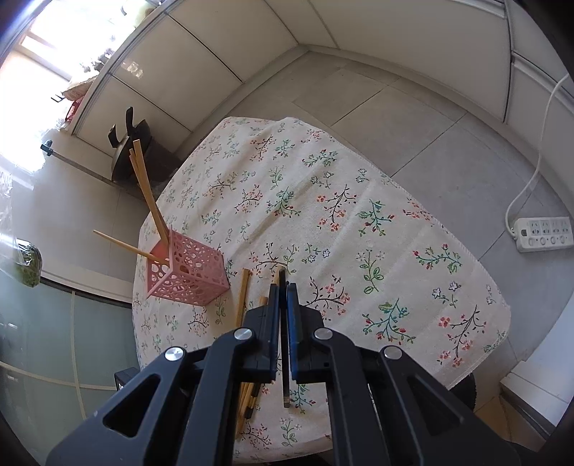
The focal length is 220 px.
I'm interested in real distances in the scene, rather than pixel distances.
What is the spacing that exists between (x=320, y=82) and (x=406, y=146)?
1.785ft

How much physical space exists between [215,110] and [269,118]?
1.376 feet

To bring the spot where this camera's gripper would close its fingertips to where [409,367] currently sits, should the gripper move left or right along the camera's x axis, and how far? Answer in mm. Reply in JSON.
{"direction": "right", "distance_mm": 41}

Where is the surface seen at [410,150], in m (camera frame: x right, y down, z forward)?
(0.342, -0.234, 0.490)

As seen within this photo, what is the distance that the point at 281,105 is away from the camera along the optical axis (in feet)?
2.849

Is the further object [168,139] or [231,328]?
[168,139]

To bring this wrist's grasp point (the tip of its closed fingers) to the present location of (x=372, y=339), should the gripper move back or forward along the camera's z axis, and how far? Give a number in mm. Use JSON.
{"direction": "forward", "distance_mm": 58}

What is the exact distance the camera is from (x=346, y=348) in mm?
68

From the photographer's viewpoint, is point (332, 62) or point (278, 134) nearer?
point (278, 134)

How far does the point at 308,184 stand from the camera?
286mm

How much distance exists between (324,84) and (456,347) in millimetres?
982

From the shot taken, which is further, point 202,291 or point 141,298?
point 141,298

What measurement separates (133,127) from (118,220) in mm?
413

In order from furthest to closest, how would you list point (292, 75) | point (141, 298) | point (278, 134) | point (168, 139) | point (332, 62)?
point (168, 139)
point (292, 75)
point (332, 62)
point (141, 298)
point (278, 134)

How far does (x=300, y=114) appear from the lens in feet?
2.555

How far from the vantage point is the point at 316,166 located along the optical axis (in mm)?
286

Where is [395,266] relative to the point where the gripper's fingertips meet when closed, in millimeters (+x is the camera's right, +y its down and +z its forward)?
(110, -8, 70)

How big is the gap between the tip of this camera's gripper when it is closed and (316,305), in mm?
117

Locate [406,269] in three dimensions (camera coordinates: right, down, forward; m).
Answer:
(0.121, 0.031, 0.192)

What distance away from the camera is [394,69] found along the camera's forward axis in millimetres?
548

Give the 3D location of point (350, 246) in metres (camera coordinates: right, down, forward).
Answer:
(0.073, 0.010, 0.232)

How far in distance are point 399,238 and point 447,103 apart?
2.040 feet

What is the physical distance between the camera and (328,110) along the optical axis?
2.298 ft

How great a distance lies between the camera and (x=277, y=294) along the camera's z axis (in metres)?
0.110

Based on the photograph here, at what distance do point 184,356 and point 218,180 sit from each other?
1.230 feet

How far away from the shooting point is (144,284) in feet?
1.537

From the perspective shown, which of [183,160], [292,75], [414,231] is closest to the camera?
[414,231]
